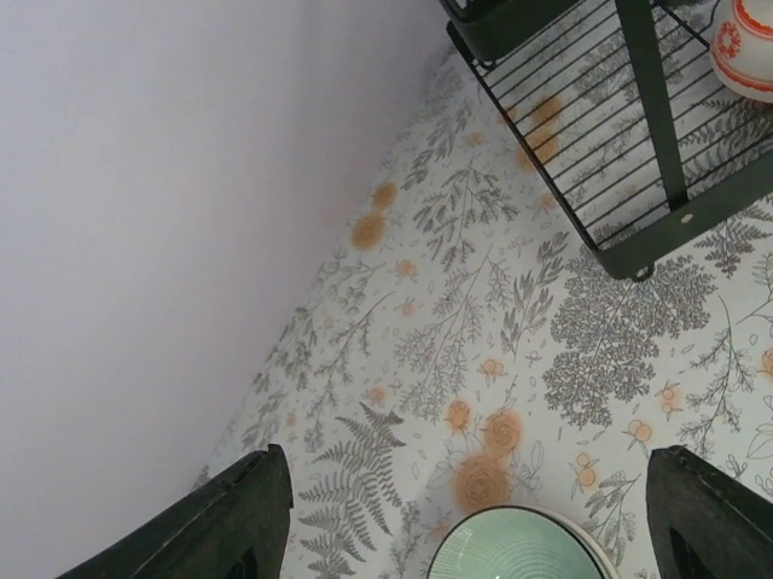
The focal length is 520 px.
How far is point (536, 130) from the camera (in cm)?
46.1
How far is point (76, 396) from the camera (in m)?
0.397
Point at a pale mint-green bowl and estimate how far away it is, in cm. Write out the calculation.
Position in the image: (512, 542)
Edges: (442, 542), (593, 542)
Apparent size = 593 − 442 = 151 px
Actual size ≈ 8.6 cm
Depth = focal length × actual size / apparent size = 520 × 8.6 / 151 = 29.6 cm
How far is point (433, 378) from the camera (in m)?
0.426
